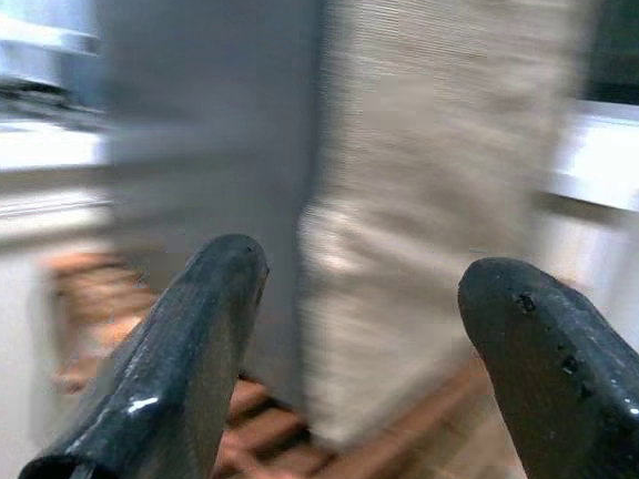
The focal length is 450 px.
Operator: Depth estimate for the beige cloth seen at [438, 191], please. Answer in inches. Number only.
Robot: 13.1
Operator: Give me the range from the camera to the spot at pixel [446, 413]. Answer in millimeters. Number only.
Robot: 426
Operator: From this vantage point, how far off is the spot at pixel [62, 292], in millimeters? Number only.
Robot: 569
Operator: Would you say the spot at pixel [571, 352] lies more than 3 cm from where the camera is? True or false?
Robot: True.
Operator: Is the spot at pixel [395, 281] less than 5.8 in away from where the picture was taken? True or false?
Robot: False.
